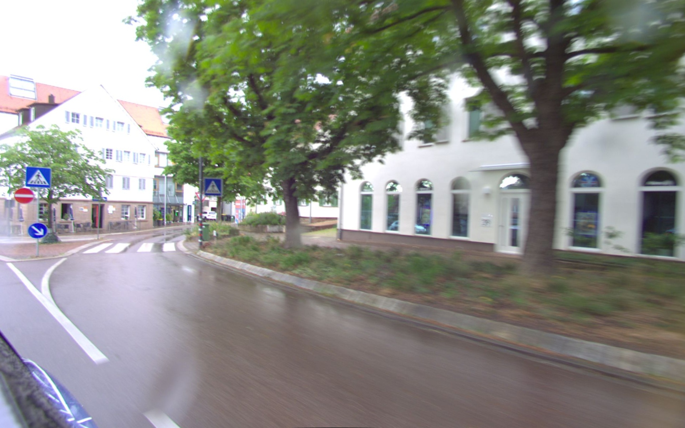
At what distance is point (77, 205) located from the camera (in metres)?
31.8

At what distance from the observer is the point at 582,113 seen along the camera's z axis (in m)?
5.73

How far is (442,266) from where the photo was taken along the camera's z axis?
666 centimetres

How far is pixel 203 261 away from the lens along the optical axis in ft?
42.0

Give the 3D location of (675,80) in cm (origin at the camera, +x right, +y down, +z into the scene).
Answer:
(348, -133, 366)

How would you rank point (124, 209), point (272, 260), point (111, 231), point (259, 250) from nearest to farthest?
point (272, 260)
point (259, 250)
point (111, 231)
point (124, 209)

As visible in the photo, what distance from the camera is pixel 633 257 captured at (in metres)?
8.89

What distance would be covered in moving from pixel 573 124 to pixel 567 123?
0.20m

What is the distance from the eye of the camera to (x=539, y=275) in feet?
19.5

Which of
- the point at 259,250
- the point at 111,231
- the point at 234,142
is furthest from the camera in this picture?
the point at 111,231

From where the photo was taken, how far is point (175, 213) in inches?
1969

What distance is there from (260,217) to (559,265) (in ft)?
84.6

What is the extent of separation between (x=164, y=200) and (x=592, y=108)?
5018 cm

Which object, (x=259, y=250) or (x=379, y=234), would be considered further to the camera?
(x=379, y=234)

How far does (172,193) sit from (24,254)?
3550cm

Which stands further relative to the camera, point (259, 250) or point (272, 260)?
point (259, 250)

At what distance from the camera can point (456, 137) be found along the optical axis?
46.9 feet

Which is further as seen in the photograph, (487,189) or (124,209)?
(124,209)

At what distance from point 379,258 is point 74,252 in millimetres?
13571

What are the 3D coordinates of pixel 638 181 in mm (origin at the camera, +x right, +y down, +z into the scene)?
(8535, -854, 10084)

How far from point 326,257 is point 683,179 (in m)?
9.75

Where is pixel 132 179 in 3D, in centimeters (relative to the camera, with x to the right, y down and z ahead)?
(-2045, -319, 3565)

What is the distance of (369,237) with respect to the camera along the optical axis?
17.6 metres
